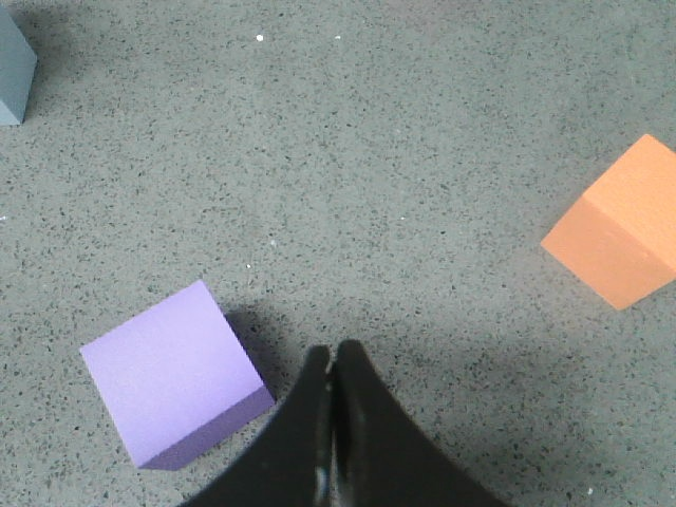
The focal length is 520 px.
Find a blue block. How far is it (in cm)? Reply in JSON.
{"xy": [17, 57], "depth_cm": 34.8}
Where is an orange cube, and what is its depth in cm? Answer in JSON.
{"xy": [616, 237], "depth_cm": 27.2}
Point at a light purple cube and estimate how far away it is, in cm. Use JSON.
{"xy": [180, 385], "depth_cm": 22.9}
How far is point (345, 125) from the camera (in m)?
0.360
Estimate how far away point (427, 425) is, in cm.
28.1
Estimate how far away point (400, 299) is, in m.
0.309
